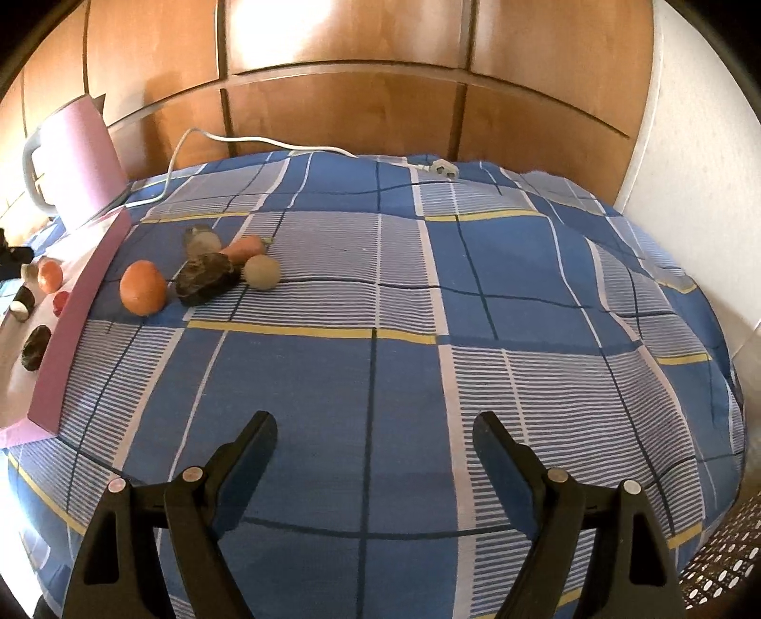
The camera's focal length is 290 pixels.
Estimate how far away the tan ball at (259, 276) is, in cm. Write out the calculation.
Real span ~ 2.4 cm
Edges: (254, 289), (269, 256)
Apparent span = sqrt((269 - 254)**2 + (289 - 256)**2) = 36 px
Distance = focal length * real span / apparent span = 290 * 2.4 / 36 = 19.3 cm
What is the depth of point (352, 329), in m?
0.170
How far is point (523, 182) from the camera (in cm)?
37.4
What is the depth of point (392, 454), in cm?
12.1
